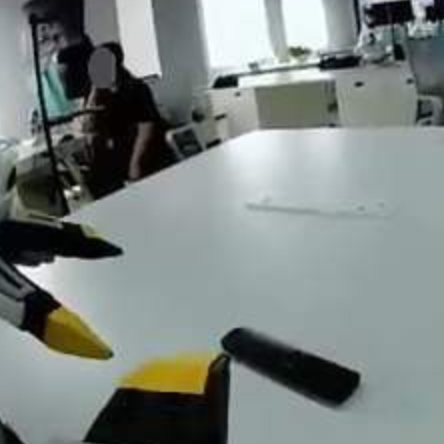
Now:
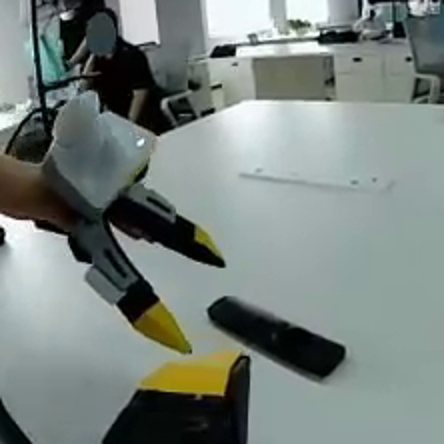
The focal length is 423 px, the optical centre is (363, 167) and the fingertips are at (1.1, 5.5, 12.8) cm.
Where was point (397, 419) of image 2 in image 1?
[411, 440]
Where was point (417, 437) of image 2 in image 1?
out of view
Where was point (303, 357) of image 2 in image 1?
[317, 384]
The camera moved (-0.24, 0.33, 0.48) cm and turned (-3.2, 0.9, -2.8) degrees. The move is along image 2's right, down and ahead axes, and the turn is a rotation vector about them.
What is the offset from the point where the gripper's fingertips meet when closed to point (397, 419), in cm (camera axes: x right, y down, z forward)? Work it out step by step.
Same point in image 1: (411, 440)
Lens distortion: too large to triangulate
Depth ≈ 27.7 cm
Right of the camera ≈ 2.6 cm
Down from the camera ≈ 18.9 cm
From the fingertips = (right, down, depth) - fingertips = (2.6, 18.9, 27.7) - (1.1, 5.5, 12.8) = (1.5, 13.4, 14.9) cm
Between the fingers? no
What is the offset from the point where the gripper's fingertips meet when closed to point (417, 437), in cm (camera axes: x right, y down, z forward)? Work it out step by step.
Same point in image 1: out of view, so can't triangulate
Depth ≈ 26.0 cm
Right of the camera ≈ 3.9 cm
Down from the camera ≈ 19.6 cm
From the fingertips = (right, down, depth) - fingertips = (3.9, 19.6, 26.0) - (1.1, 5.5, 12.8) = (2.8, 14.1, 13.2) cm
Between the fingers? no
